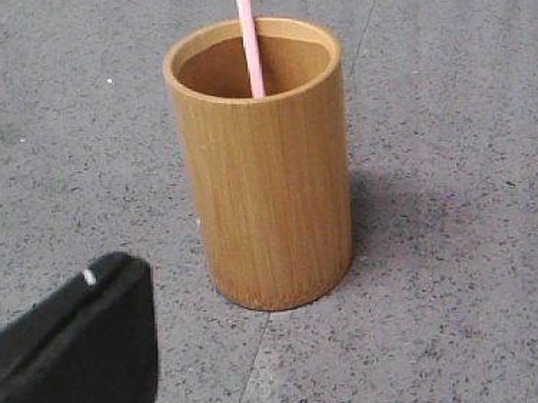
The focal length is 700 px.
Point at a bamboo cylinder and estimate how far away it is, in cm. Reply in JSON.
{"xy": [268, 165], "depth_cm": 31.3}
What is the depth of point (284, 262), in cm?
34.7
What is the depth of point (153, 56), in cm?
59.8
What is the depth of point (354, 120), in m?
0.506
